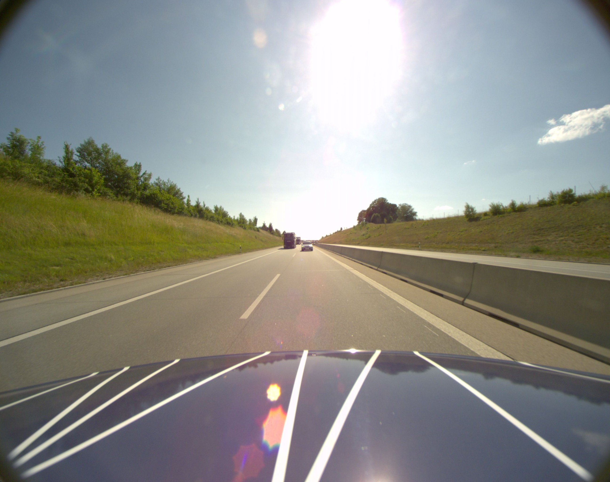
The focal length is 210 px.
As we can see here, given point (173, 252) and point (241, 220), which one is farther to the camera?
point (241, 220)

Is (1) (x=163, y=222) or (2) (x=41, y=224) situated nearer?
(2) (x=41, y=224)

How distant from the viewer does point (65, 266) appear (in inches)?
400

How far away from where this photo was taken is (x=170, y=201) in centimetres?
3218

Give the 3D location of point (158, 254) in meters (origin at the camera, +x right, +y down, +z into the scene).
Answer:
(-11.74, 0.88, 16.97)

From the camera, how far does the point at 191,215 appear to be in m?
39.9

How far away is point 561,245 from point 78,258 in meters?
33.5

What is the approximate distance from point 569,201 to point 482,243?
10359mm

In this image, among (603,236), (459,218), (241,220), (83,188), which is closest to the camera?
(603,236)

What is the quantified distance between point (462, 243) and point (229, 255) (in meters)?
30.7

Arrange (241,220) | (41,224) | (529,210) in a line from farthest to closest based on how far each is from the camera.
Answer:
1. (241,220)
2. (529,210)
3. (41,224)

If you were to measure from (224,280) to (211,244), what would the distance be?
818 inches

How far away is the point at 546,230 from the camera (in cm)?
2090

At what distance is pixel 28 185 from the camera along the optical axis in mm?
16174

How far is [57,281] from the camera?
8.84 metres

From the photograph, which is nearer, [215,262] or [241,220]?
[215,262]

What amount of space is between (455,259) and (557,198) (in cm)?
2087

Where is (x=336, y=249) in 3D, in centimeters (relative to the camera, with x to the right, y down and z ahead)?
(377, 77, 2658)

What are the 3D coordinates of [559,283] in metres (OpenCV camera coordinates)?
(9.57, 1.51, 8.08)

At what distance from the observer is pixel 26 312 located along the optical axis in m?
5.73

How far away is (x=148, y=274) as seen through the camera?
12370mm

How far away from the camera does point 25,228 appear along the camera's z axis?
10816 mm

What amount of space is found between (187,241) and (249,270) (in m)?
15.3
